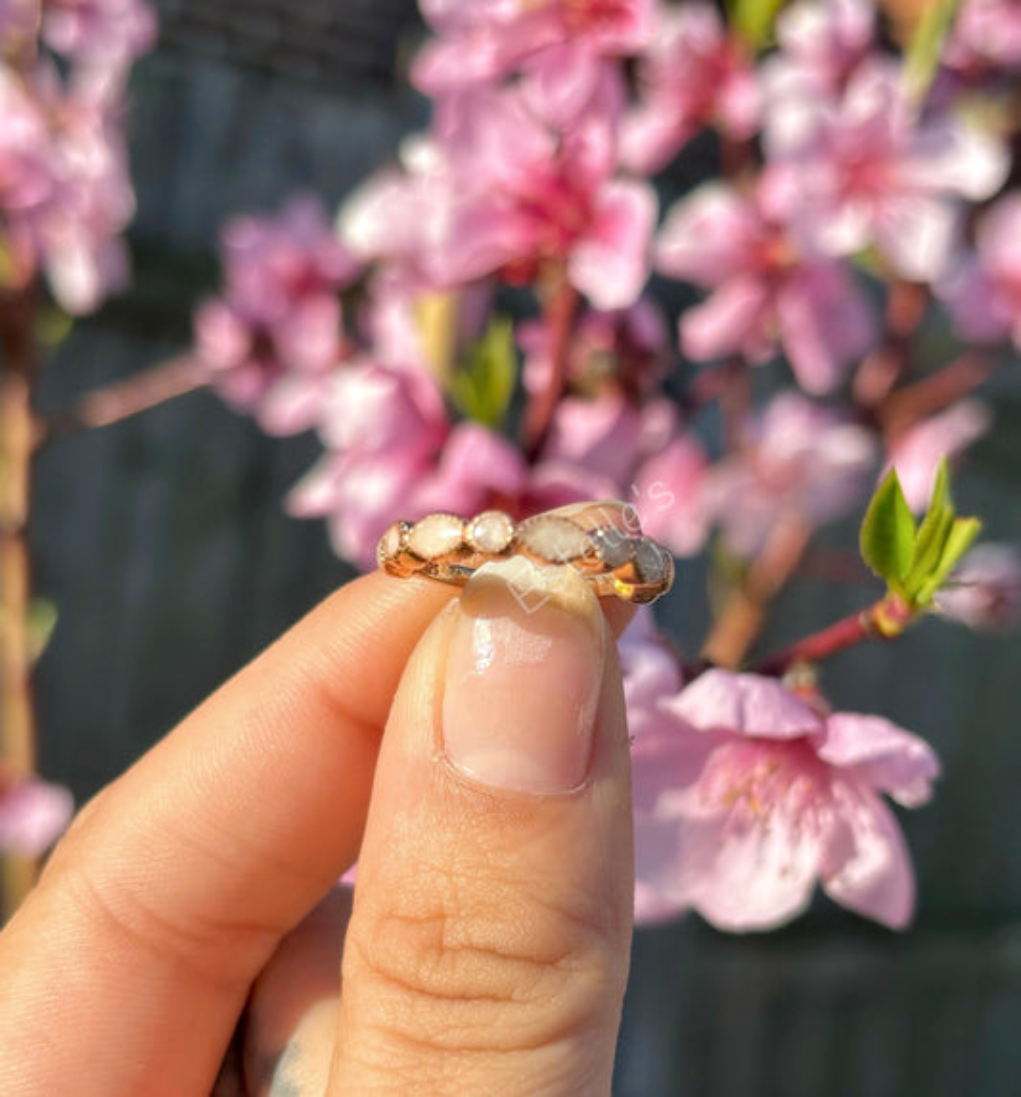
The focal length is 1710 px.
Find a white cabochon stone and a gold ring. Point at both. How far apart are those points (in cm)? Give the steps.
White cabochon stone: pixel (552, 538), depth ≈ 12.0 cm
Gold ring: pixel (537, 542), depth ≈ 11.9 cm
Difference across the image ≈ 0.1 cm
Depth difference = 12.0 - 11.9 = 0.1 cm
Straight-line distance = √(difference across the image² + depth difference²) = √(0.1² + 0.1²) = 0.1 cm
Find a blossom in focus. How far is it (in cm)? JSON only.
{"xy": [771, 805], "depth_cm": 14.9}
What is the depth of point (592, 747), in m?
0.124
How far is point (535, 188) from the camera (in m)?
0.182
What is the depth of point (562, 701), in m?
0.121
